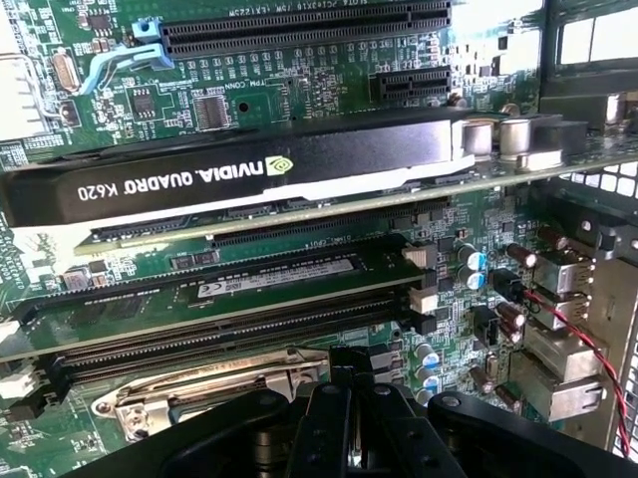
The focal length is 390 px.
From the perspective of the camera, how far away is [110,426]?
0.164 meters

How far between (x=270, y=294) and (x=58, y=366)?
0.086 m

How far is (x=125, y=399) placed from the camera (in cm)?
15.7

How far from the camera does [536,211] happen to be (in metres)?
0.168

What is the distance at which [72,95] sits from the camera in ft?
0.394

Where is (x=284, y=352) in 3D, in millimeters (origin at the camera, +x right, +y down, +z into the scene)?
(-14, 46, 166)

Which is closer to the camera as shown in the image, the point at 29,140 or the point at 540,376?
the point at 29,140

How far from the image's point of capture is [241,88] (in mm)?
129

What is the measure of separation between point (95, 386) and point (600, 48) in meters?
0.221

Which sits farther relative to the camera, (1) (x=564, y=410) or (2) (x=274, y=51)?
(1) (x=564, y=410)

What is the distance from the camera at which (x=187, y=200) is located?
2.72 inches

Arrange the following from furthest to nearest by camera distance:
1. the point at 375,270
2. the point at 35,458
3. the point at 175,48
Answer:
the point at 35,458
the point at 375,270
the point at 175,48

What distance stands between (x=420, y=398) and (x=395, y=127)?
0.154 m

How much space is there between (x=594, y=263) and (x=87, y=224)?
0.598 feet

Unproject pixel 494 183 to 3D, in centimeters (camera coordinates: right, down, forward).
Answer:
(3.5, -1.2, 7.8)

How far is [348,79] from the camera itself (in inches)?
5.28

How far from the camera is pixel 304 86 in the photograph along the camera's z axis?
0.433 ft

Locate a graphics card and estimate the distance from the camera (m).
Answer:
(240,174), 0.069 m
